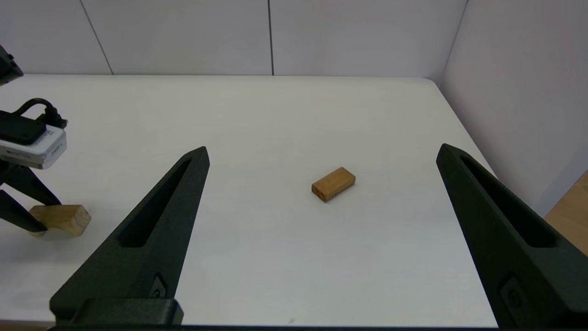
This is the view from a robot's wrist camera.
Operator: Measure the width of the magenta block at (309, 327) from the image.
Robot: This photo doesn't show any magenta block.
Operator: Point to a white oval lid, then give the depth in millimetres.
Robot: I don't see a white oval lid.
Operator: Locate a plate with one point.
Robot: I'd need a view that shows the plate, and this one doesn't.
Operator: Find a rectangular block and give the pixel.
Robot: (333, 184)
